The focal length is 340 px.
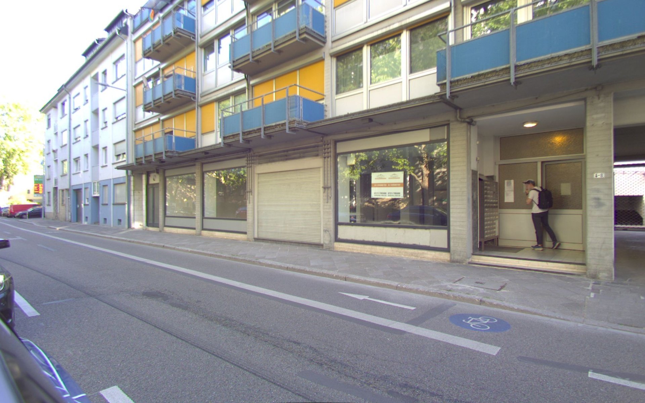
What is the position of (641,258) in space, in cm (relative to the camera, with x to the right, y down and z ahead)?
(764, 132, 790)

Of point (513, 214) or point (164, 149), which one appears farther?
point (164, 149)

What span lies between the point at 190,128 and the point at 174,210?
5.00 meters

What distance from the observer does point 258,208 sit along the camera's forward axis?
42.6 ft

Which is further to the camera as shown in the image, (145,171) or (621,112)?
(145,171)

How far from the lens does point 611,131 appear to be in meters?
6.10

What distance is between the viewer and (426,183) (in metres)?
19.7

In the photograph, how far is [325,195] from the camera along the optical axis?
10582mm

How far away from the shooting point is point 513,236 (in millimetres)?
9317

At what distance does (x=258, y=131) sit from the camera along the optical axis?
10.7 meters

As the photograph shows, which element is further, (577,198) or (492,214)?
(492,214)

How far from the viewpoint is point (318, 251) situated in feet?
33.7

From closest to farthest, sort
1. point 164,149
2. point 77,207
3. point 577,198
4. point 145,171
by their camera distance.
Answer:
1. point 577,198
2. point 164,149
3. point 145,171
4. point 77,207

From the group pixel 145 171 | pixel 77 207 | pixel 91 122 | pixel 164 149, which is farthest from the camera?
pixel 77 207

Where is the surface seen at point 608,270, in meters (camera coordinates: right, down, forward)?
(5.29, 1.23, 6.09)

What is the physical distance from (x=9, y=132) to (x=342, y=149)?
97.1 metres

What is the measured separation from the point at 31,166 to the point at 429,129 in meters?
93.3

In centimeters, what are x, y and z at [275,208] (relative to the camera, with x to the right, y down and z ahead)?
(-152, 30, 1228)

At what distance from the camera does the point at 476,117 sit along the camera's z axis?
785cm

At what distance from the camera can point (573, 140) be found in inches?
333

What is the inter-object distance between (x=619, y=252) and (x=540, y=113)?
3.12 metres

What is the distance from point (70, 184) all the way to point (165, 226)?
1993cm

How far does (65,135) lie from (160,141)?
25646 millimetres
